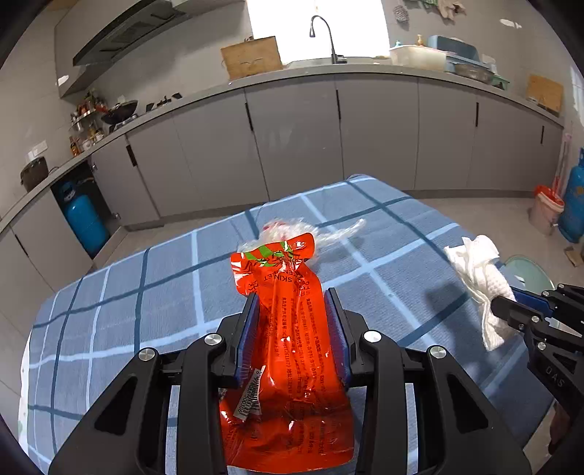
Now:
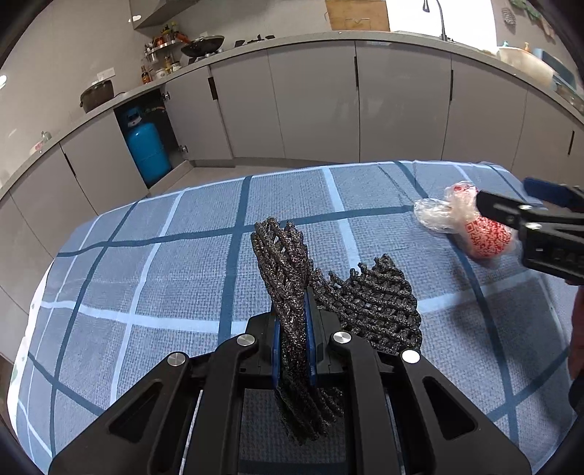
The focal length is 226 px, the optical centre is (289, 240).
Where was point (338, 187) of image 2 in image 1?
[198, 245]
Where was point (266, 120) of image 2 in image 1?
[181, 178]
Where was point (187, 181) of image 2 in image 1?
[124, 246]
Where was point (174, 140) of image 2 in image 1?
[107, 209]
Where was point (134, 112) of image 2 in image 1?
[68, 186]
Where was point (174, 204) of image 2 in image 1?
[105, 277]
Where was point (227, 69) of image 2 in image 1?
[141, 135]
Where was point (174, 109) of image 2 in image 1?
[102, 178]
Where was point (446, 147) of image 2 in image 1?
[346, 161]
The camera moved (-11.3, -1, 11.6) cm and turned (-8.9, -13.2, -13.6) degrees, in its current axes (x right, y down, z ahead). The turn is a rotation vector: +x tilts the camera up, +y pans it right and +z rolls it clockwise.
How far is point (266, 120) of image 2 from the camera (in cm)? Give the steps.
Match in image 1: (181, 178)
Lens distortion: too large to triangulate
Estimated depth ≈ 110.4 cm
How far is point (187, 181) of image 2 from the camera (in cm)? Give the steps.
Match in image 1: (124, 246)
Lens distortion: too large to triangulate
Estimated depth ≈ 148.1 cm
